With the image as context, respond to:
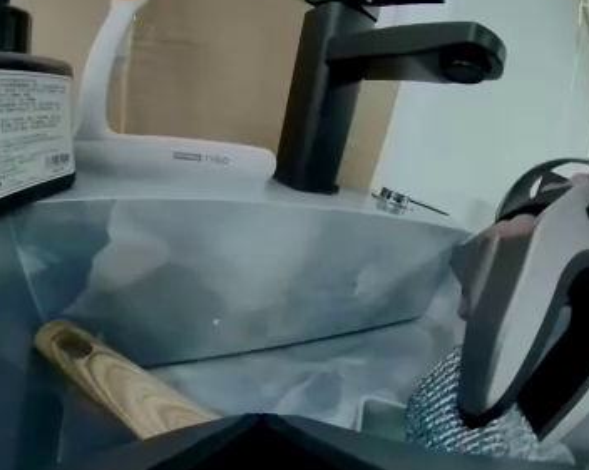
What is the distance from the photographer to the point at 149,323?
0.141 metres

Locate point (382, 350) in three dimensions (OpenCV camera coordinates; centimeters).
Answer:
(9.7, 11.8, 24.6)

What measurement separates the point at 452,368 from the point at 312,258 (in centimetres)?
11.5

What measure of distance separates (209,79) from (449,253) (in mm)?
315

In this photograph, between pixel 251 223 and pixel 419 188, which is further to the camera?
pixel 419 188

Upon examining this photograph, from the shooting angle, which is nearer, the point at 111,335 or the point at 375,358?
the point at 111,335

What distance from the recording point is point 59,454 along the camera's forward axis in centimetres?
7.2

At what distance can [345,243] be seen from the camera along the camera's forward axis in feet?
0.638

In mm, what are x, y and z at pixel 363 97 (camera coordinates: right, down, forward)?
(87, -171, 308)

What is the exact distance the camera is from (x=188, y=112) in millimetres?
231

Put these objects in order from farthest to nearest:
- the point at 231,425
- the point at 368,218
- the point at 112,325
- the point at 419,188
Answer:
1. the point at 419,188
2. the point at 368,218
3. the point at 112,325
4. the point at 231,425

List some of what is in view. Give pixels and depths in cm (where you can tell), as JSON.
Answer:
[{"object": "white long-handled brush", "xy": [122, 14]}, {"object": "steel-wool scrubber", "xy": [454, 418], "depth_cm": 10.0}, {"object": "black faucet", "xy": [370, 49]}]

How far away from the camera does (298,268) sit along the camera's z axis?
18.3 cm

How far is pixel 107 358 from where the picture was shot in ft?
0.313

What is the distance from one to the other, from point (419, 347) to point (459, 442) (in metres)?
0.184

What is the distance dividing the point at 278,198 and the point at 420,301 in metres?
0.243

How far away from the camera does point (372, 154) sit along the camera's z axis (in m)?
0.349

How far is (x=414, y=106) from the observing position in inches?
14.42
